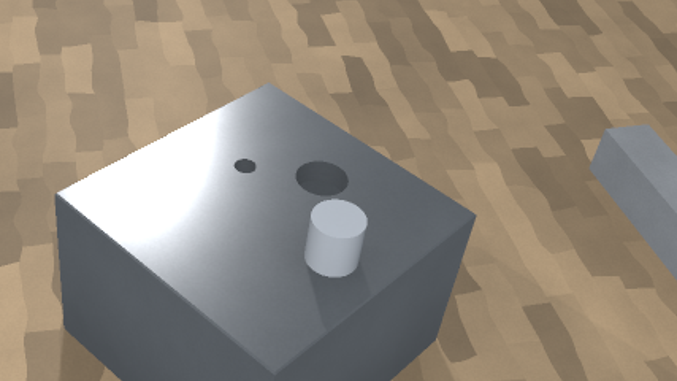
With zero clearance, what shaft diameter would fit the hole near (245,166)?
0.006 meters
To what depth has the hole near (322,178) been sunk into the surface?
0.007 meters
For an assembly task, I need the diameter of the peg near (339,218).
0.014 meters
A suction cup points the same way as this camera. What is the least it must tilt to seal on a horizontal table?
50°
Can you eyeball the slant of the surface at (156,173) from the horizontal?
0°
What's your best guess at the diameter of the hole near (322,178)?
0.015 meters
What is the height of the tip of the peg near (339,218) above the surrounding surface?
0.014 meters
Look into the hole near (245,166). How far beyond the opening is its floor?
0.003 meters
